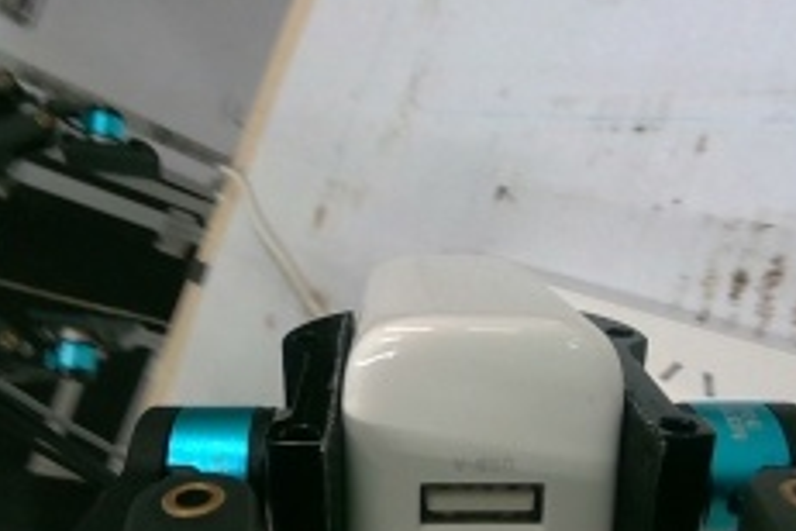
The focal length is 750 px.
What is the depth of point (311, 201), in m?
0.508
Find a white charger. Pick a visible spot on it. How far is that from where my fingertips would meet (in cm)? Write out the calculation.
Where the fingertips would meet: pixel (437, 373), depth ~ 11.2 cm
White charger: pixel (484, 374), depth ~ 7.9 cm
Ahead = object depth - fingertip depth = 7.9 - 11.2 = -3.3 cm
Right of the fingertips ~ 0.2 cm
Down from the fingertips ~ -0.2 cm
Total distance = sqrt(ahead**2 + right**2 + down**2) = sqrt((-3.3)**2 + 0.2**2 + (-0.2)**2) = 3.3 cm
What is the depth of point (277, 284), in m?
0.514
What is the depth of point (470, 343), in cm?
7.9
